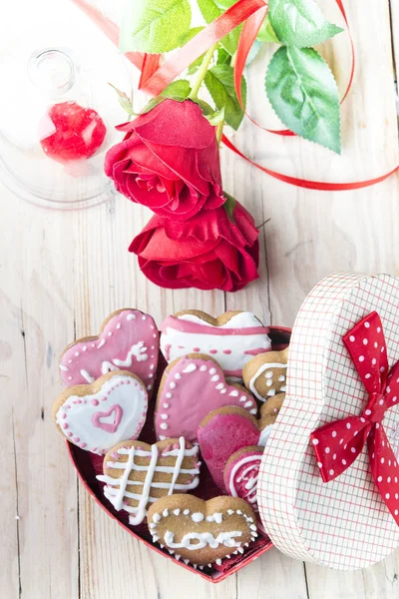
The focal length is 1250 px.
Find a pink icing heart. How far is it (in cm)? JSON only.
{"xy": [195, 396], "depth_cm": 75.7}
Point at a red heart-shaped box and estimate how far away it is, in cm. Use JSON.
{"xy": [203, 490], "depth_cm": 77.1}
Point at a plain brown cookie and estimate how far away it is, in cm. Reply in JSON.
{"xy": [201, 527], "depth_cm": 73.4}
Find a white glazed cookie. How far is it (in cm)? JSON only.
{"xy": [215, 337], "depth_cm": 76.6}
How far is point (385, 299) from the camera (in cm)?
72.7
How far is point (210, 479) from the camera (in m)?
0.77
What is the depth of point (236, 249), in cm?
80.2
